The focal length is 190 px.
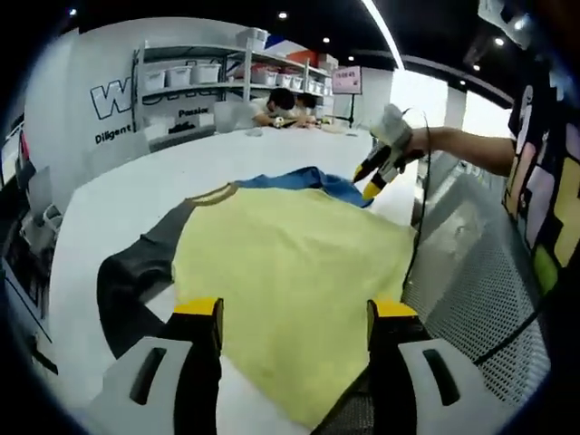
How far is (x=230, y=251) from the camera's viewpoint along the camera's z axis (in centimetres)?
26.8

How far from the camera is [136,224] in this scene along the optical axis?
0.302m

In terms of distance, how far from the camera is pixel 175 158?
2.269 feet

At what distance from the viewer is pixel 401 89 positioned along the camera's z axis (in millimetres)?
3855

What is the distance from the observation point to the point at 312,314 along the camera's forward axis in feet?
0.632

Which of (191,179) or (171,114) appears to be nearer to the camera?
(191,179)

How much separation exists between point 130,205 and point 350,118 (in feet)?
7.856

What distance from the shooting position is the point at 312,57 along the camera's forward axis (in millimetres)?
3570

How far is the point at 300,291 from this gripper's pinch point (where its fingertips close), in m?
0.103

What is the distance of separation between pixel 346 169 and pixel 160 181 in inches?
23.64

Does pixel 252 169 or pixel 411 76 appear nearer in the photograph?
pixel 252 169

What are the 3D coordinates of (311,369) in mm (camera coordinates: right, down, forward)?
(16, 146, 142)

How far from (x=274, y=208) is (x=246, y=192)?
0.095 meters

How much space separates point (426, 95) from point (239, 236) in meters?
5.900

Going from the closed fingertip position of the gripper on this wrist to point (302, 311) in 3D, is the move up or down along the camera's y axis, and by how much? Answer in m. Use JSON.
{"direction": "down", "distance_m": 0.055}

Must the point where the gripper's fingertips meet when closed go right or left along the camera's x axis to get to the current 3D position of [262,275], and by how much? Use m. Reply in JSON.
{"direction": "left", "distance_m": 0.038}

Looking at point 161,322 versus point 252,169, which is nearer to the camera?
point 161,322

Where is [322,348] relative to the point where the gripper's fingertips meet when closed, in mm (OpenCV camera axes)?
(31, 83, 37)

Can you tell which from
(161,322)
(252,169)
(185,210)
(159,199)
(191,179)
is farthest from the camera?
(252,169)

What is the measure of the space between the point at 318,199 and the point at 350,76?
2.133 meters

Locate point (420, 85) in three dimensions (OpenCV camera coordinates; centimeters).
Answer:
(342.6, -357.7, 345.9)

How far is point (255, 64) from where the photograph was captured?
2603mm

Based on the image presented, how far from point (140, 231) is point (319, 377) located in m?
0.378

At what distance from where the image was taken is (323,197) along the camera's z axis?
42.0 centimetres

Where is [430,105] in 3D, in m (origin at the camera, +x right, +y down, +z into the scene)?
(3.688, -3.026, 3.583)

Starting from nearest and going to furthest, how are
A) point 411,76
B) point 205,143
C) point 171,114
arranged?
point 205,143
point 171,114
point 411,76

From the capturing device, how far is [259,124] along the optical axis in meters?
1.516
